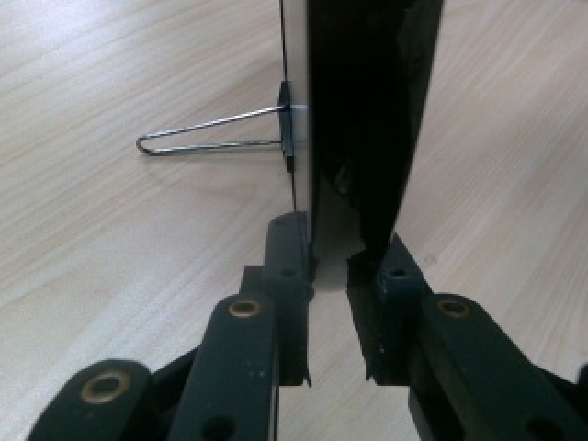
Prompt: Nearer to camera: point (x=416, y=327), or point (x=221, y=179)?
Response: point (x=416, y=327)

Prompt: Is point (x=449, y=350) or is point (x=278, y=45) the farther one from the camera?
Response: point (x=278, y=45)

Prompt: I want to know how far point (x=158, y=236) is from point (x=449, y=350). Answer in meters.
Response: 0.144 metres

Prompt: I'm checking: point (x=158, y=236) further than 0.11 metres from the camera?
Response: yes

Prompt: Where along the depth axis is point (x=480, y=276), counting from the camera (meters)?
Response: 0.198 metres

Prompt: How far would I have to move to get from point (x=221, y=179) to point (x=416, y=327) in a straight line (meters)?
Response: 0.139 metres

